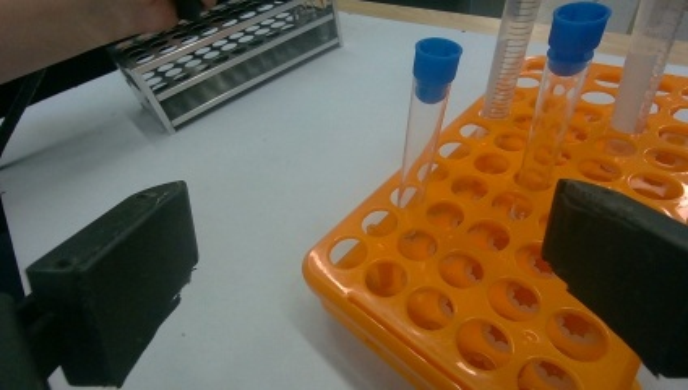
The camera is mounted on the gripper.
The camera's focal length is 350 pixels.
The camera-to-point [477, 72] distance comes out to 14.0 in.
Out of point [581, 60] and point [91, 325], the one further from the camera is point [581, 60].
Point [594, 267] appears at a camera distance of 2.9 in.
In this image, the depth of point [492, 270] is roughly 5.7 in.
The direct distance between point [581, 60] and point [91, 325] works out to 6.0 in.
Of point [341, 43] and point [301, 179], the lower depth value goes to point [301, 179].
